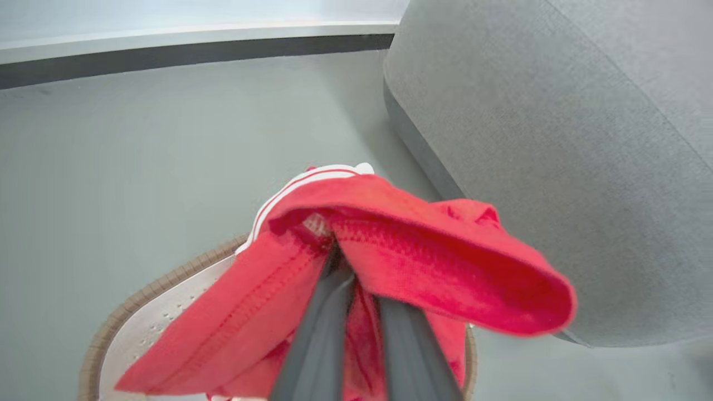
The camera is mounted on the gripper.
1. What depth does the camera see pixel <126, 318> at? Reply in plain English.
20 centimeters from the camera.
2. I'd like to know which is nearer the camera: pixel <185, 16> or pixel <57, 237>. Reply in plain English.
Closer: pixel <57, 237>
3. does pixel <240, 55> exceed 33 centimeters in distance from the camera
Yes
4. In this image, is pixel <123, 150> over 80 centimeters away from the camera?
No
5. How do pixel <502, 368> and pixel <625, 60> compare, which is closer to the camera? Reply in plain English.
The nearer one is pixel <625, 60>.
6. Could you tell me how far apart pixel <185, 16> and pixel <502, 368> really are? Reply in plain English.
I'd say 77 centimeters.
